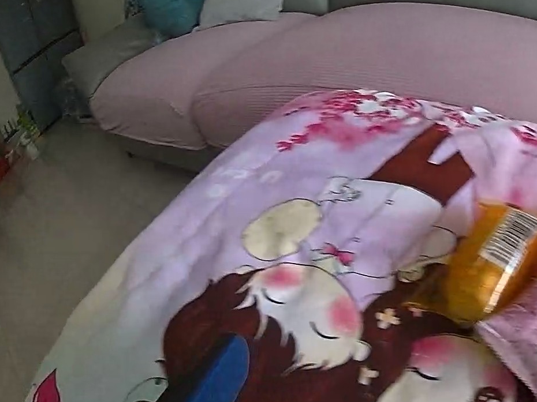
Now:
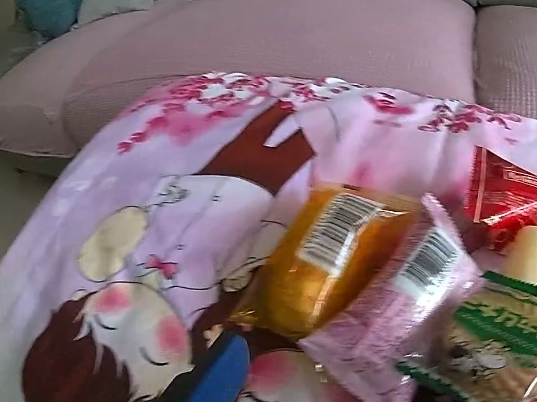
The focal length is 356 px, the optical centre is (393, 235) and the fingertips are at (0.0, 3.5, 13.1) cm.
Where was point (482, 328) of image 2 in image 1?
out of view
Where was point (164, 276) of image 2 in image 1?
[341, 263]
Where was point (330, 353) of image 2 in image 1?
[501, 335]
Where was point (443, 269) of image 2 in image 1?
out of view
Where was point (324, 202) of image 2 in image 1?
[499, 215]
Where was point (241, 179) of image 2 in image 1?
[411, 188]
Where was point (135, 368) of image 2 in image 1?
[302, 339]
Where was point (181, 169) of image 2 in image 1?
[349, 172]
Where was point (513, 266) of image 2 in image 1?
out of view
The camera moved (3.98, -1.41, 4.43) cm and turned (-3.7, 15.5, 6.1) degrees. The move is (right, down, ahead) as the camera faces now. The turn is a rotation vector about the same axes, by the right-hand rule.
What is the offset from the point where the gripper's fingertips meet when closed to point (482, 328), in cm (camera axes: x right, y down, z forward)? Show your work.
Same point in image 1: out of view, so can't triangulate
Depth by eye ≈ 14.4 cm
Right of the camera ≈ 3.8 cm
Down from the camera ≈ 3.9 cm
Offset = (right, down, depth) - fingertips = (3.8, 3.9, 14.4) - (0.0, 3.5, 13.1) = (3.8, 0.4, 1.3) cm
Is that point where the fingertips would close? maybe
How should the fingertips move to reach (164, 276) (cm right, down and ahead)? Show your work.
Same point in image 1: (341, 263)
Lens distortion: too large to triangulate
Depth by eye ≈ 18.5 cm
Right of the camera ≈ -14.1 cm
Down from the camera ≈ 2.5 cm
Offset = (right, down, depth) - fingertips = (-14.1, 2.5, 18.5) - (0.0, 3.5, 13.1) = (-14.1, -1.0, 5.4) cm
Is that point where the fingertips would close? no
